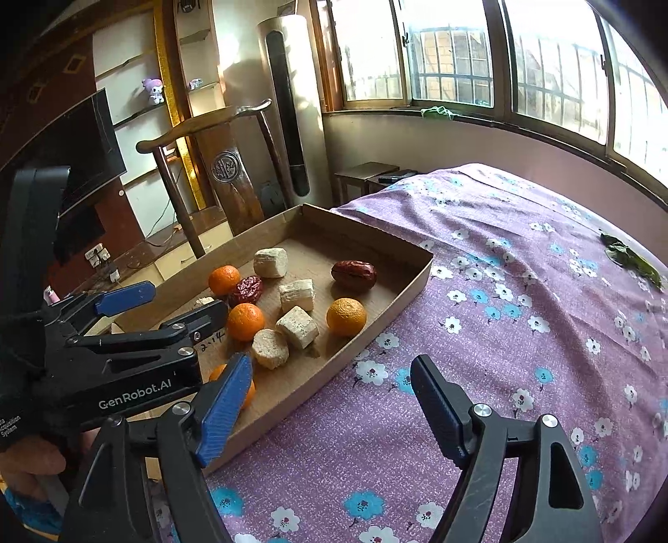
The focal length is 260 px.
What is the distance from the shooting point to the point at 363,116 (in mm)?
1500

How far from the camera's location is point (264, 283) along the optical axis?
0.282 metres

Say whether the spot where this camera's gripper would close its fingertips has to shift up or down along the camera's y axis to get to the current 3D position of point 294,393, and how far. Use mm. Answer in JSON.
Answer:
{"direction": "down", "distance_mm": 30}

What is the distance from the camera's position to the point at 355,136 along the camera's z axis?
1.651 metres

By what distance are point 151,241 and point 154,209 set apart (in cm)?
26.2

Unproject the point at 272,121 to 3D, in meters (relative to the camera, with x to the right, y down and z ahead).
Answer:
(-0.422, -1.227, 1.568)

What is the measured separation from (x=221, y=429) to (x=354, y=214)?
36.6 cm

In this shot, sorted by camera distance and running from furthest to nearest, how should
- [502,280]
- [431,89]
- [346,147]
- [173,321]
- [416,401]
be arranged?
1. [346,147]
2. [431,89]
3. [502,280]
4. [416,401]
5. [173,321]

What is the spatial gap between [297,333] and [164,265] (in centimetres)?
161.3

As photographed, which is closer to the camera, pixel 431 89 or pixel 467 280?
pixel 467 280

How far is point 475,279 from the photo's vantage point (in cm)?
26.3

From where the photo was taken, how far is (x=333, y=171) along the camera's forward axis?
1.993 metres

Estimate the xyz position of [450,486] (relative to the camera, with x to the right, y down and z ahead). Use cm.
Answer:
(8.0, 13.1, 11.7)

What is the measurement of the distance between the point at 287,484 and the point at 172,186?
2.411 feet

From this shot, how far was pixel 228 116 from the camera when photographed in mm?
612

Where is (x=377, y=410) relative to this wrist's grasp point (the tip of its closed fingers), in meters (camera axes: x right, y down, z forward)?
(0.034, 0.054, 0.043)

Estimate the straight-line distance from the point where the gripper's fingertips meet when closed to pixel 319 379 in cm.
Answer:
4.9

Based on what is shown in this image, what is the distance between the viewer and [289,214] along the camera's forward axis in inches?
13.54

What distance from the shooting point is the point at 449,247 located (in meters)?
0.302

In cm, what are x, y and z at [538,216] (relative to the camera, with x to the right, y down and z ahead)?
(39.1, -13.4, 34.8)

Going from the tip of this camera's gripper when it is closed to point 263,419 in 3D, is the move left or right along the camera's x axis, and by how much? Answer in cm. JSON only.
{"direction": "left", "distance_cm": 4.3}

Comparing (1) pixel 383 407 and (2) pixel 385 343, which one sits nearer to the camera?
(1) pixel 383 407

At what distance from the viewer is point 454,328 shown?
0.220 meters

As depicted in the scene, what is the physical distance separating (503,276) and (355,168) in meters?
1.553

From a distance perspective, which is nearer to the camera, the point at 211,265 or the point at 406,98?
the point at 211,265

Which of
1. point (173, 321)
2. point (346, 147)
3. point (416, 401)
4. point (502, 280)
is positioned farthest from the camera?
point (346, 147)

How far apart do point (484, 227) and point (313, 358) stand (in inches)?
12.84
